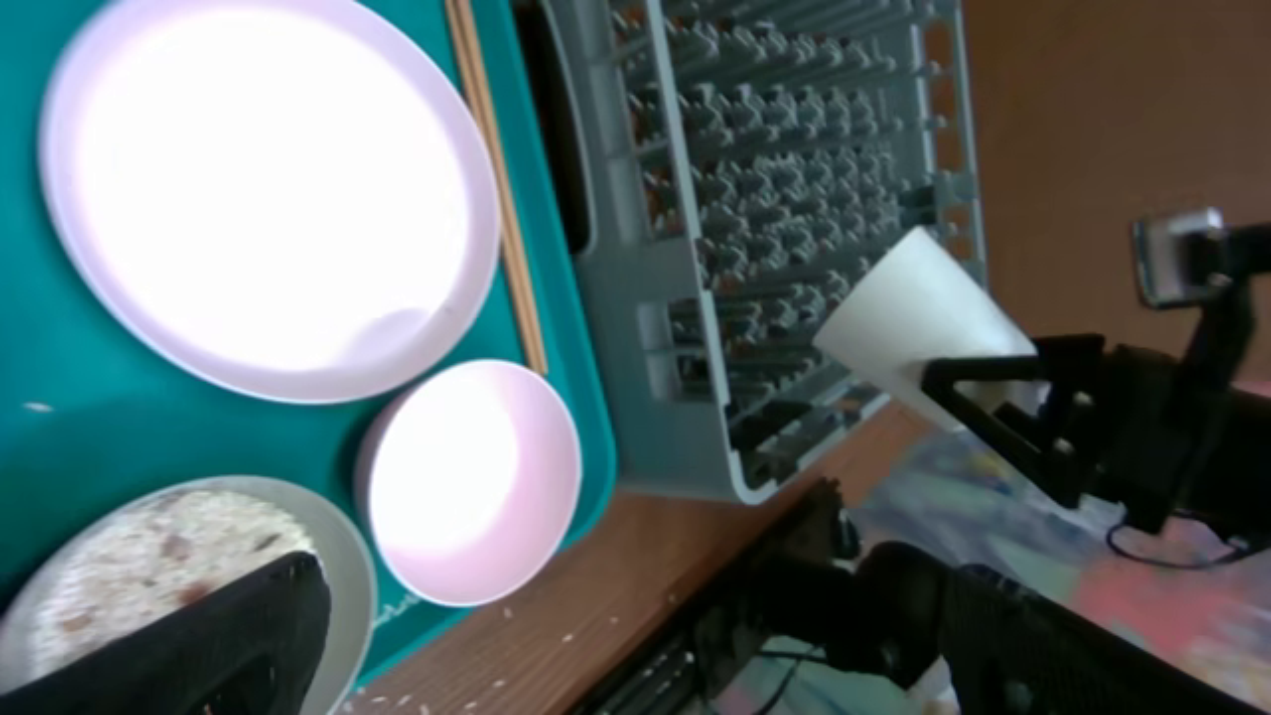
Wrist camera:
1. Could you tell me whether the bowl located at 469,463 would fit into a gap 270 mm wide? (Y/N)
Y
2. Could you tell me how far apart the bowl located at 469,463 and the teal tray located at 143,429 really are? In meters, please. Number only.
0.15
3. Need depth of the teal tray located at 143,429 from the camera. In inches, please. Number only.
10
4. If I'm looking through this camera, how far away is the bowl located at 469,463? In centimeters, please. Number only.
35
